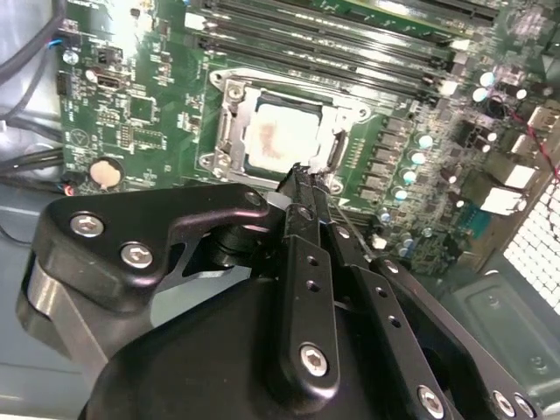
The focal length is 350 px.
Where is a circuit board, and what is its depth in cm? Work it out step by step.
Position in the image: (389, 95)
Endpoints: (65, 136), (547, 136)
Span in pixels = 547 − 65 = 482 px
True span ≈ 31.3 cm
Distance = focal length × true span ÷ span in pixels = 350 × 31.3 ÷ 482 = 22.7 cm
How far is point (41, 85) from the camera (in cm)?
22.6
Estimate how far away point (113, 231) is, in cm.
7.2
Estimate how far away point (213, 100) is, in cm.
21.9
